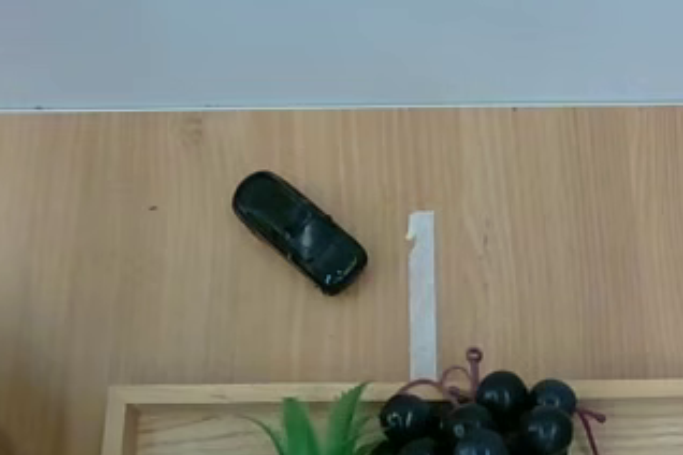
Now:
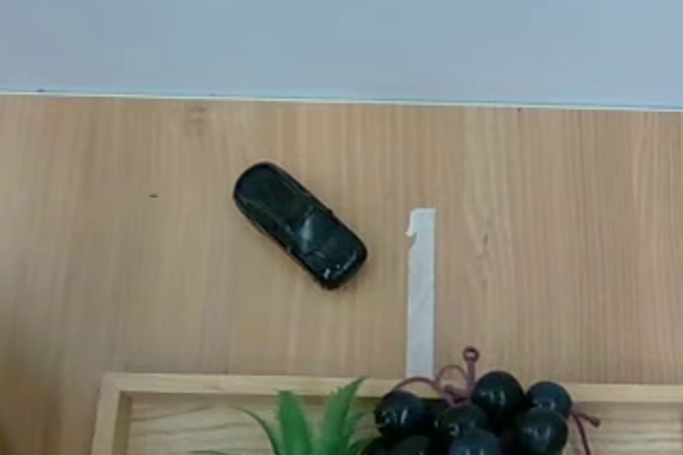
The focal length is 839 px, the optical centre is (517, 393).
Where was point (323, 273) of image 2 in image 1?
[324, 279]
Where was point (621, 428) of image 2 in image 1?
[627, 423]
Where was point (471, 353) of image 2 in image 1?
[474, 353]
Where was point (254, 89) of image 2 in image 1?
[249, 98]
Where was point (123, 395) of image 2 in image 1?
[130, 408]
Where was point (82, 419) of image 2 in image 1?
[90, 433]
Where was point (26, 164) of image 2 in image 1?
[26, 182]
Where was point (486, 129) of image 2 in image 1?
[482, 130]
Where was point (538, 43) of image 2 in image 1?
[530, 42]
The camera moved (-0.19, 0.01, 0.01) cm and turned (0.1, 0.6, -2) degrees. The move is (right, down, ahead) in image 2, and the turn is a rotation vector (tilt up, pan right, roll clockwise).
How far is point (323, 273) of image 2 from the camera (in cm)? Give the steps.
Same point in image 1: (324, 279)
Lens distortion: small
With the camera's turn undone = (324, 279) rotated by (-0.1, -0.6, 2) degrees = (319, 273)
Parallax in x = 319 − 323 = -4 px, too small to triangulate
Depth ≈ 37.9 cm
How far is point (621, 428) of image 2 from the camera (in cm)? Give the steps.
Same point in image 1: (627, 423)
Lens distortion: small
With the camera's turn undone = (627, 423) rotated by (-0.1, -0.6, 2) degrees = (617, 428)
Parallax in x = 617 − 621 = -4 px, too small to triangulate
Depth ≈ 37.4 cm
